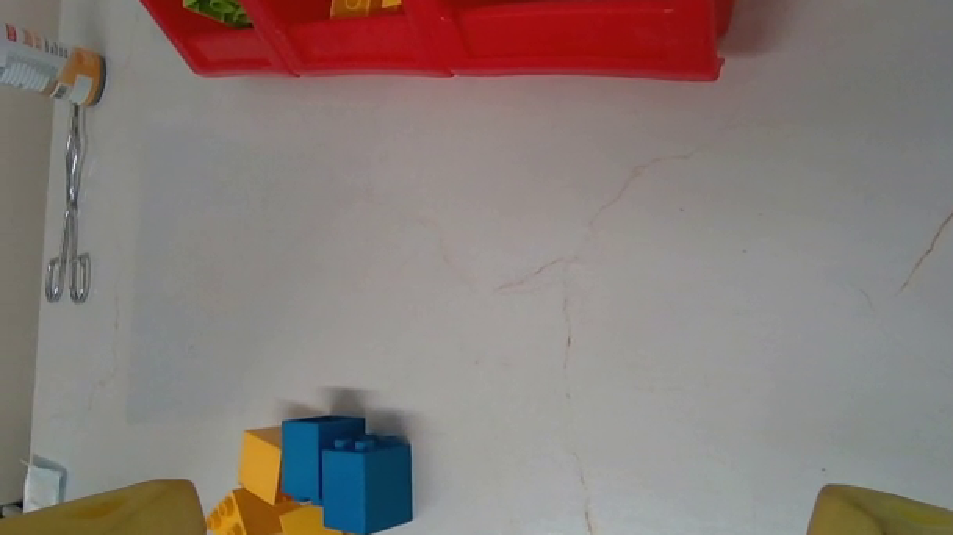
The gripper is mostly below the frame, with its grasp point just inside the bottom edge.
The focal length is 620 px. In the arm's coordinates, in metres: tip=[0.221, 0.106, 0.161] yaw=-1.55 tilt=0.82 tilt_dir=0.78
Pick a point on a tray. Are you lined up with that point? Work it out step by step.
Tray: at (470, 55)
Where the gripper would land if lowered vertically: (759, 423)
Gap right in the picture ≈ -0.102 m
Gap up in the picture ≈ 0.149 m
Picture right, in the arm's axes = (cos(yaw), sin(yaw)) = (cos(-1.55), sin(-1.55)) = (0.021, -1.000)
Picture up, in the arm's axes = (-sin(yaw), cos(yaw)) = (1.000, 0.021)
Move = gap right × picture right + gap up × picture up = -0.102 × (0.021, -1.000) + 0.149 × (1.000, 0.021) = (0.147, 0.105) m
Target = tip + move = (0.221, 0.106) + (0.147, 0.105) = (0.368, 0.211) m
Distance to move = √(0.147² + 0.105²) = 0.181 m
Lined up (within 0.02 m)? 0.181 ≥ 0.02, so no
